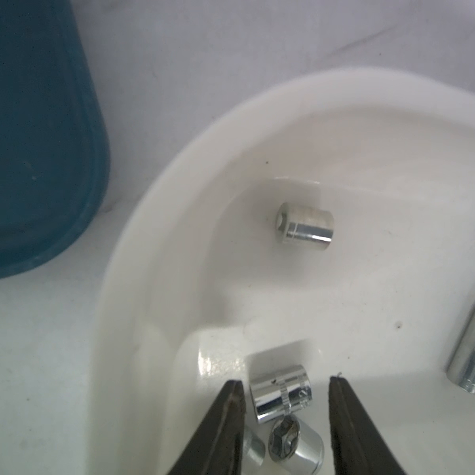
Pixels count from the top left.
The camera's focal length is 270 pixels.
Q1. What's the hand-relative offset to the knurled socket at (281, 395)?
(1) 0.2cm to the right, 2.6cm up and 1.5cm forward
(2) 0.2cm to the right, 2.6cm down and 1.5cm forward
A1. 2

Q2. how much do we translate the arm in the plane at right angles to the fingers to target the short socket at (304, 227)
(1) 1.2cm to the right and 4.2cm up
(2) 1.2cm to the right and 4.2cm down
A2. 1

Q3. Shift needed to aim at the dark-blue tray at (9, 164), excluding any forward motion?
(1) 8.1cm to the right and 7.0cm down
(2) 8.1cm to the right and 7.0cm up
(3) 8.1cm to the left and 7.0cm down
(4) 8.1cm to the left and 7.0cm up
A3. 4

Q4. Homework: in the wrist camera image, how far above or below the gripper axis is the thin socket at (254, 450)?
(1) 5.5cm down
(2) 5.5cm up
A4. 1

Q5. How far should you strafe to line up with the stubby socket at (295, 450), in cm?
A5. 0.9cm to the right.

Q6. How far left or right of the fingertips is the thin socket at (254, 450), in cm?
A6. 1.0cm to the left.

